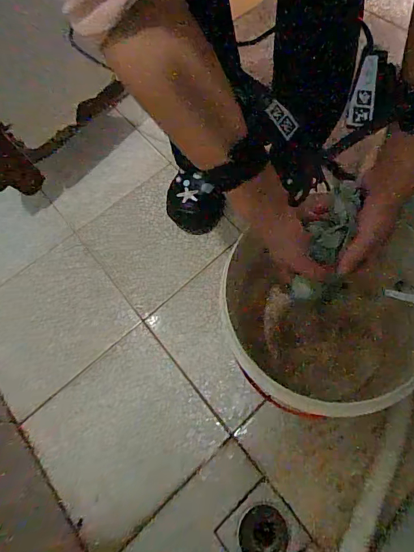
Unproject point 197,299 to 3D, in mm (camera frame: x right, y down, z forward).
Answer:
(-15, 39, 766)

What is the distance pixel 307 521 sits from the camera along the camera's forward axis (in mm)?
622

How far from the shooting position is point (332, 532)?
60.6 centimetres

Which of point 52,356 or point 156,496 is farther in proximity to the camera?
point 52,356

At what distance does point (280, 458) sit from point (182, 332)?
26.2 cm

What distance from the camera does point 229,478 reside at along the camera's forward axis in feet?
2.182

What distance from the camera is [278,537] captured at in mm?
625

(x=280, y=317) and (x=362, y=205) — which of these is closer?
(x=362, y=205)

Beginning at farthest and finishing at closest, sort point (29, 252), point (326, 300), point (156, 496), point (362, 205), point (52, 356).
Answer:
point (29, 252), point (52, 356), point (156, 496), point (326, 300), point (362, 205)

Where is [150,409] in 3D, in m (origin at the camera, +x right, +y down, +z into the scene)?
(-0.091, 0.219, 0.725)

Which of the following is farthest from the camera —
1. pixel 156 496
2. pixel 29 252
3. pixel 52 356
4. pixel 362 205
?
pixel 29 252

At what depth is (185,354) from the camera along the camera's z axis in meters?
0.743

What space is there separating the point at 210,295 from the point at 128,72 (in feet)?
1.733

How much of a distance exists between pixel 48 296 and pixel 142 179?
0.998 feet

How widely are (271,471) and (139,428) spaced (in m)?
0.227

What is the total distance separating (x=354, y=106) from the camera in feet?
1.027

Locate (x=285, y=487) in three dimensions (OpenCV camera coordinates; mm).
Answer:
(124, 317, 644)

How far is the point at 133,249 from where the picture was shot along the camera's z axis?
837 mm

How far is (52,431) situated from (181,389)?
8.49 inches

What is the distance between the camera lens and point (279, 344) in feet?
1.438

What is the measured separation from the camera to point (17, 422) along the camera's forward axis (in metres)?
0.734

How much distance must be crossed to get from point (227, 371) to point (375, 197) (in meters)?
0.450

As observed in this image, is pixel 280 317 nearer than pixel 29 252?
Yes
